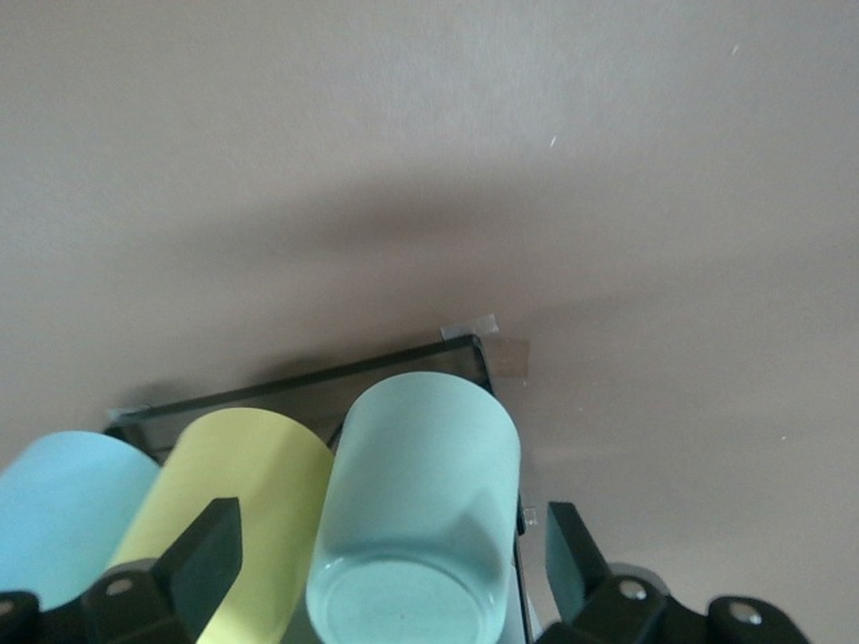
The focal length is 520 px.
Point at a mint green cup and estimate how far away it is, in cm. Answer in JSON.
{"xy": [412, 553], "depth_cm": 14.6}
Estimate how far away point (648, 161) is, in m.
0.254
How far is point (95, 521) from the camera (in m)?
0.196
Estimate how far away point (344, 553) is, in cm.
15.0
